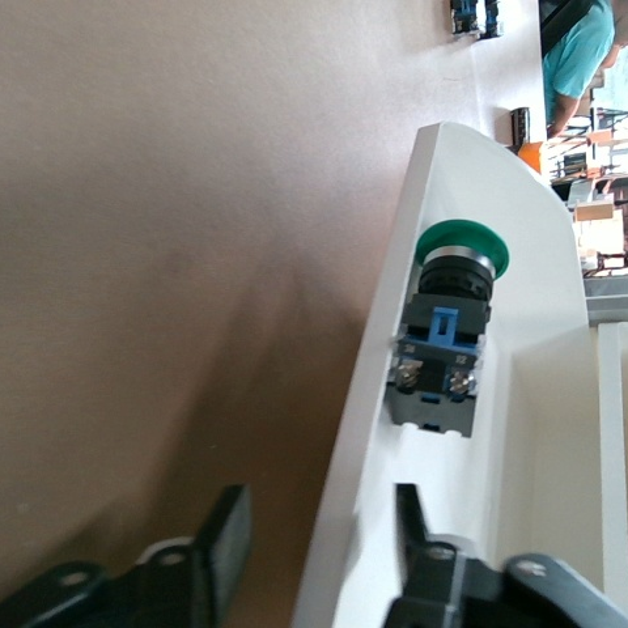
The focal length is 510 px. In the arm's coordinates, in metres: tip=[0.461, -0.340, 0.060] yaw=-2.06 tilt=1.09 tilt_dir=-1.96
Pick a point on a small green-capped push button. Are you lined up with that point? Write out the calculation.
Small green-capped push button: pixel (469, 234)
Spot straight below the gripper: (175, 484)
Error right in the picture ≈ 0.067 m
Error up in the picture ≈ 0.097 m
Picture right, in the arm's axes = (cos(yaw), sin(yaw)) = (cos(-2.06), sin(-2.06)) = (-0.470, -0.883)
Picture up, in the arm's axes = (-sin(yaw), cos(yaw)) = (0.883, -0.470)
Move = error right · picture right + error up · picture up = 0.067 · (-0.470, -0.883) + 0.097 · (0.883, -0.470) = (0.054, -0.105) m
Goal = tip + move = (0.461, -0.340) + (0.054, -0.105) = (0.515, -0.445) m
Length of the move = √(0.054² + (-0.105)²) = 0.118 m
Lined up (within 0.02 m)? 0.118 ≥ 0.02, so no
